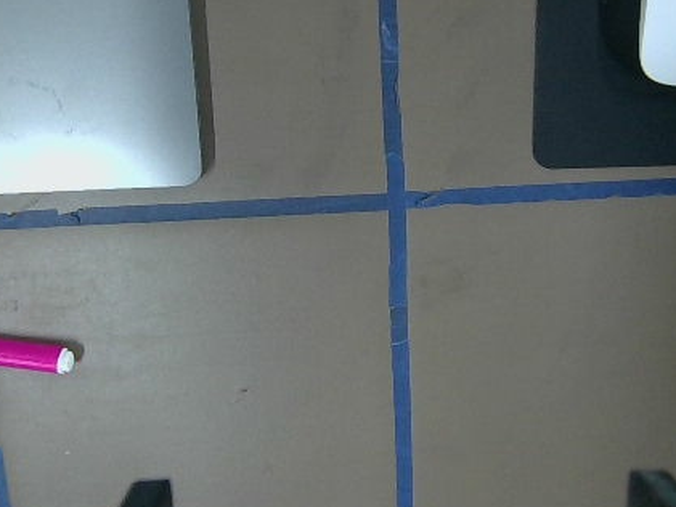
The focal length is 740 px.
Looking through the camera, pixel (48, 85) is about 397 millimeters away.
The depth of pixel (90, 238) is 423 millimeters.
distance from pixel (628, 16) to pixel (172, 302) is roughly 300 millimeters
In the real scene, pixel (105, 373) and pixel (48, 85) are separated by 168 millimeters, point to point.
Pixel (58, 251) has a depth from the camera of 425 millimeters.
The z-distance from the camera to pixel (105, 373) is 443 millimeters.
The actual distance between pixel (90, 238) and pixel (580, 77) is close to 288 millimeters.
